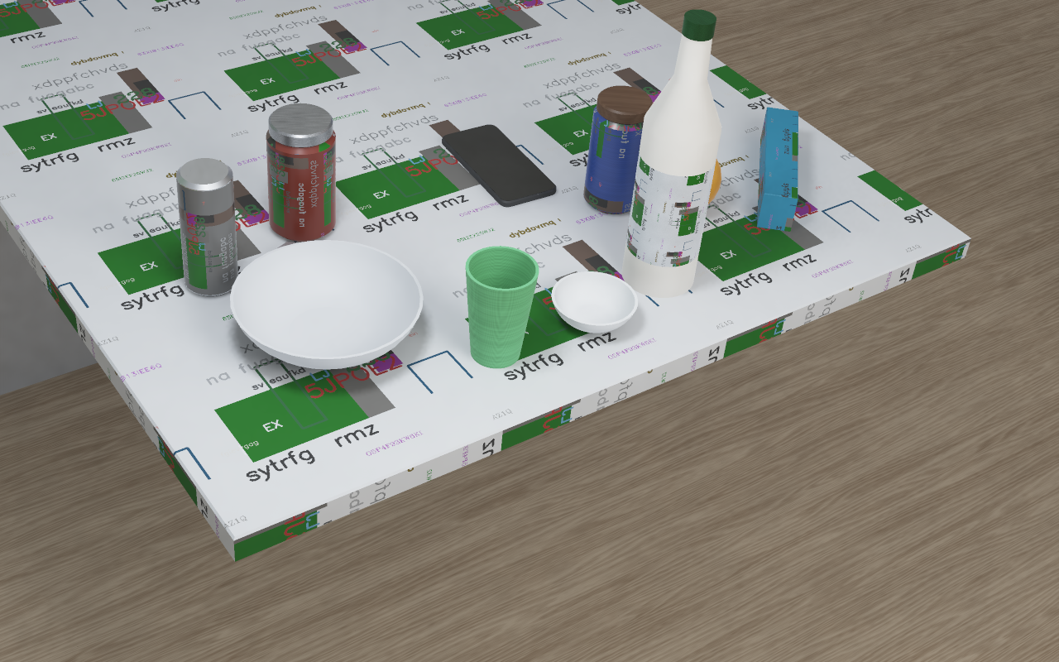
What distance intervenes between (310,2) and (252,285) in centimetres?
64.3

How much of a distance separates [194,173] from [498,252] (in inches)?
11.71

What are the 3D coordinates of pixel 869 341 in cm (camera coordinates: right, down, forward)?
(58.7, 1.8, 265.9)

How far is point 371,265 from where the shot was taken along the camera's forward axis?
1533mm

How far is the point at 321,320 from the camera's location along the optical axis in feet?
4.937

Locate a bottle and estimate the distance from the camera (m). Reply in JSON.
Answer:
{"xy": [674, 171], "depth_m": 1.484}

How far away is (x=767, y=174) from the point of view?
169.5 centimetres

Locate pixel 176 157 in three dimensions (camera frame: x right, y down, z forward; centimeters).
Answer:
(-39.2, -19.3, 170.9)

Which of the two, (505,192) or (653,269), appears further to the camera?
(505,192)

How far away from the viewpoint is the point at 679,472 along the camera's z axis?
237.1cm

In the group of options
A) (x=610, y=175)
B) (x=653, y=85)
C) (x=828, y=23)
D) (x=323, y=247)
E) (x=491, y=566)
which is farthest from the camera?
(x=828, y=23)

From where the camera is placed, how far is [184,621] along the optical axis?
207.4 centimetres

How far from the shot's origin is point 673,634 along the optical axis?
6.968 ft

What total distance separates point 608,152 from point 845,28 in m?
2.078

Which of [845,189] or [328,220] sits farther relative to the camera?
[845,189]

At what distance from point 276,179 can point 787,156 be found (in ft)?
1.875

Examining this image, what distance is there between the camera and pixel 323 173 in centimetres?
155.9

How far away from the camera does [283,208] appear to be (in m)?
1.579

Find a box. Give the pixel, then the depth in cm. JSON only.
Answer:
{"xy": [778, 170], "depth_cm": 170.3}
